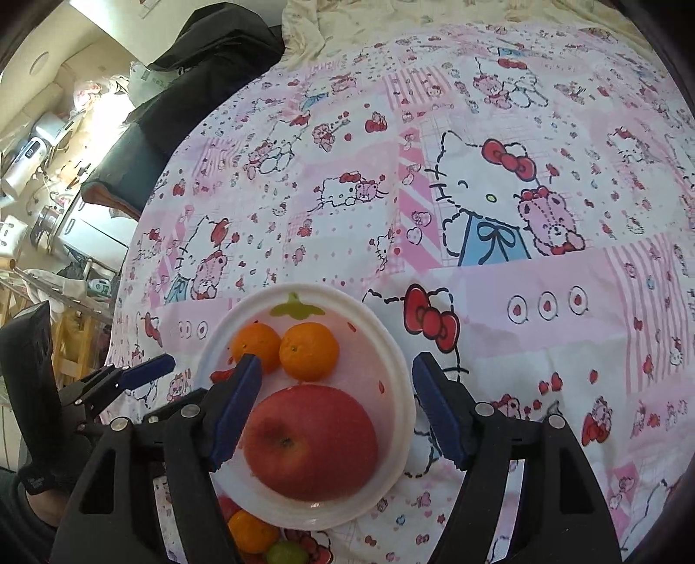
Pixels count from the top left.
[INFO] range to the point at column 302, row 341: 181 millimetres.
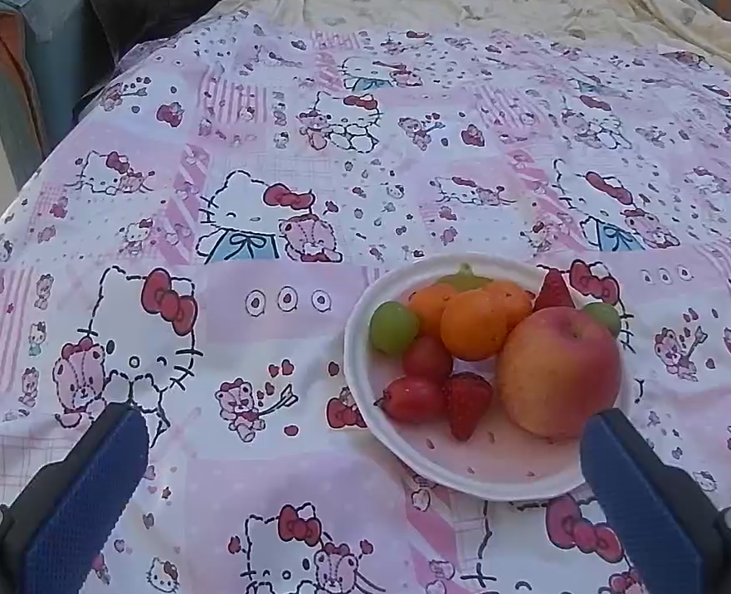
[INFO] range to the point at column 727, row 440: 288 millimetres.
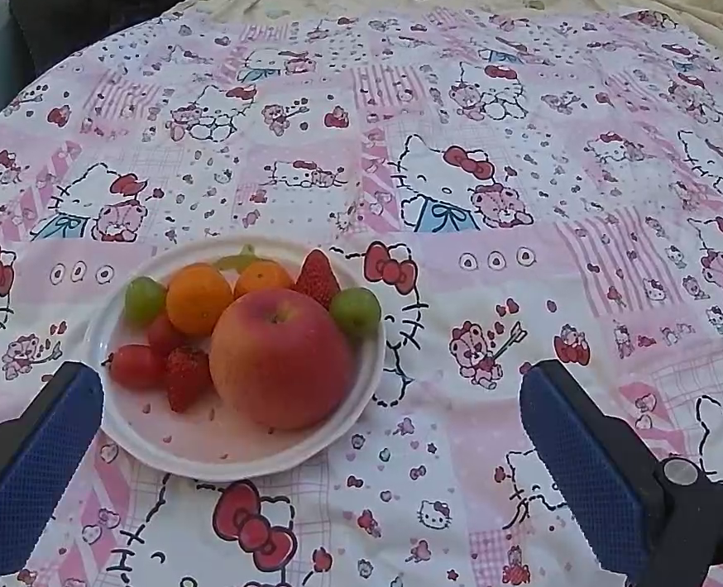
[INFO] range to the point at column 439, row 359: 336 millimetres.
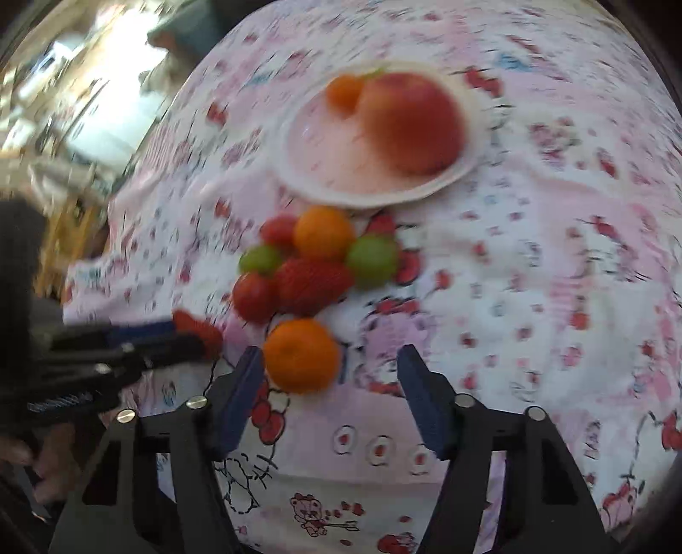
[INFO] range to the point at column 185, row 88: 320 millimetres.
